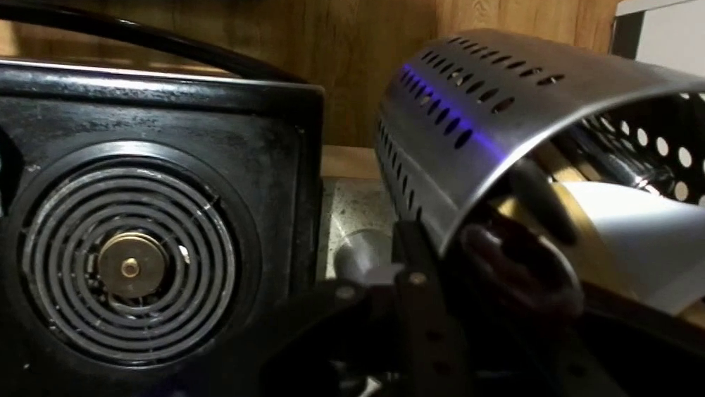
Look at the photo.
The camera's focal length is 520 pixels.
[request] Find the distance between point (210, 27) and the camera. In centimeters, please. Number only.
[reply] 131.6
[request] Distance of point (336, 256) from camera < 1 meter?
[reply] Yes
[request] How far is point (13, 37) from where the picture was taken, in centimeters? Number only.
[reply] 126.1
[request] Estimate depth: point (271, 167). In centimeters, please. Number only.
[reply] 47.9
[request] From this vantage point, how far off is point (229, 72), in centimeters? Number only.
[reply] 52.3
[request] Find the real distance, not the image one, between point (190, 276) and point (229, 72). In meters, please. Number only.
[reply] 0.208
